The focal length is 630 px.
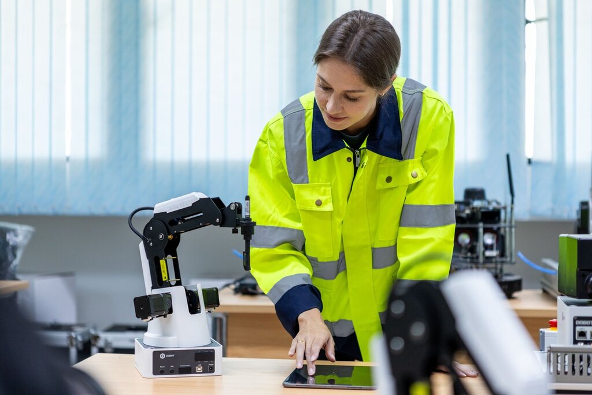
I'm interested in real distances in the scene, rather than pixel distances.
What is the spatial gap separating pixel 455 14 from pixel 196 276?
1833mm

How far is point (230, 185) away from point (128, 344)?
89 cm

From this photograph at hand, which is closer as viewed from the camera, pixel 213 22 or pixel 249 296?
pixel 249 296

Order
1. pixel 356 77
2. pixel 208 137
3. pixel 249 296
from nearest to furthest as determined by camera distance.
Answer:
pixel 356 77 → pixel 249 296 → pixel 208 137

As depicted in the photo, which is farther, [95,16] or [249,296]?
[95,16]

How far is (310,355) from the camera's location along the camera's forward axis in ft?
4.62

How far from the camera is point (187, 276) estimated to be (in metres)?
3.27

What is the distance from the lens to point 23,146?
3.24 metres

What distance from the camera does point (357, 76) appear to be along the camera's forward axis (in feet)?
4.89

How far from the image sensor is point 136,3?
320cm

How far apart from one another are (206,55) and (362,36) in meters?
1.83

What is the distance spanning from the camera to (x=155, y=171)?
318cm

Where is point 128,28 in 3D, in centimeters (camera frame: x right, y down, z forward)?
(-85, -85, 320)

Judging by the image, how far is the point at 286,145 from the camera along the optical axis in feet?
5.43

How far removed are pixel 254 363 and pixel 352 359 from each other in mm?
318

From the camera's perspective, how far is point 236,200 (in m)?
3.12

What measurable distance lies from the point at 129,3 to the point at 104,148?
74 cm

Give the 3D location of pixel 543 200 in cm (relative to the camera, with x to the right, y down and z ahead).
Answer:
(117, 2, 300)

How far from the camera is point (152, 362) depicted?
1415 mm

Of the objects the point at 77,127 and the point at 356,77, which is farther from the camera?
the point at 77,127

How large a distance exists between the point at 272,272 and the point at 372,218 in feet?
0.99

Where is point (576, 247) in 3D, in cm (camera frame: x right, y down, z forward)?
(58, 10, 131)

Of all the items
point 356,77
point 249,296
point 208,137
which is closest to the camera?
point 356,77
